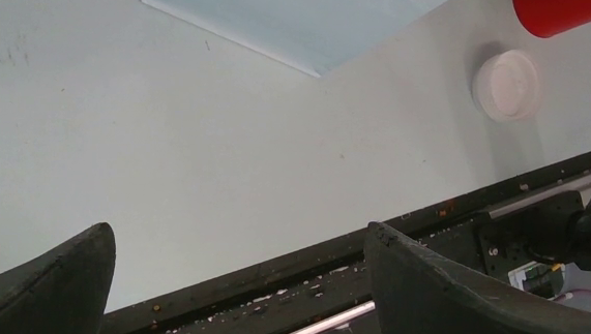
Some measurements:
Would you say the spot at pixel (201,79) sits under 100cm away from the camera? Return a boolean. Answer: True
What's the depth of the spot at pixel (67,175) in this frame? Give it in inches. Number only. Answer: 15.5
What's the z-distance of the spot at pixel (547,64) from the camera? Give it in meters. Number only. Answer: 0.692
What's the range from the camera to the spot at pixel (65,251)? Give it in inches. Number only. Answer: 4.2
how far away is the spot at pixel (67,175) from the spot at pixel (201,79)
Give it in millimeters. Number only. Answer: 165
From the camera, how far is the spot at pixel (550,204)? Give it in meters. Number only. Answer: 0.646
